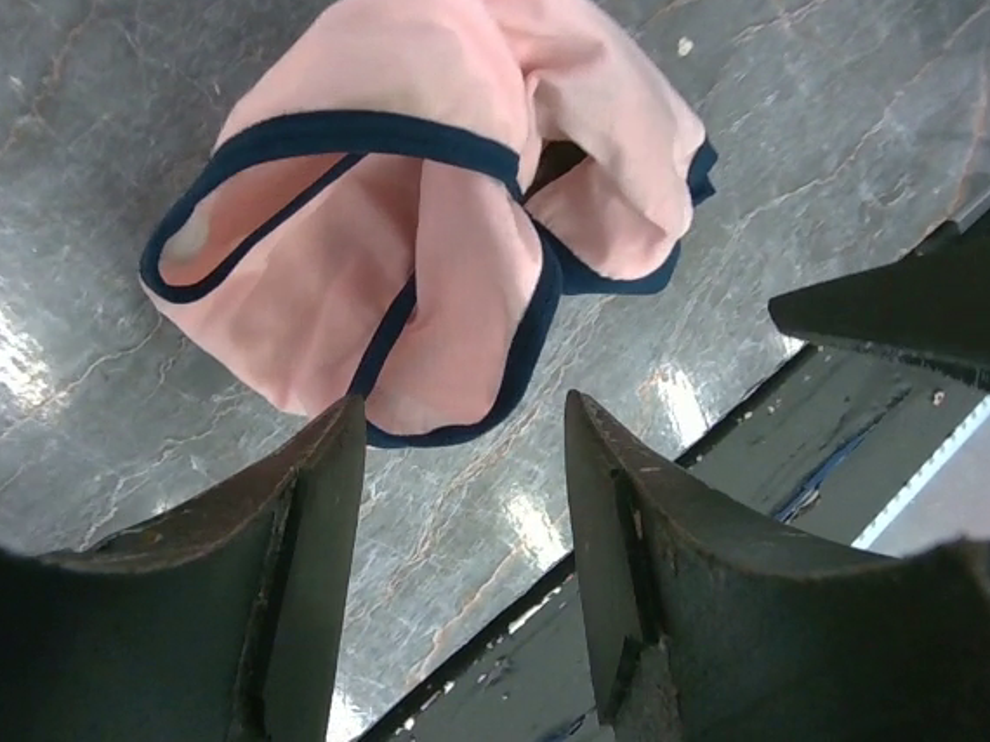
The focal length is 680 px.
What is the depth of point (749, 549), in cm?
6.9
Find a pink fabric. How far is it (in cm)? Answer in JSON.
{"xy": [468, 39], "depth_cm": 13.3}
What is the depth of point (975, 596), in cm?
3.3
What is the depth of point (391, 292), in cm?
20.6
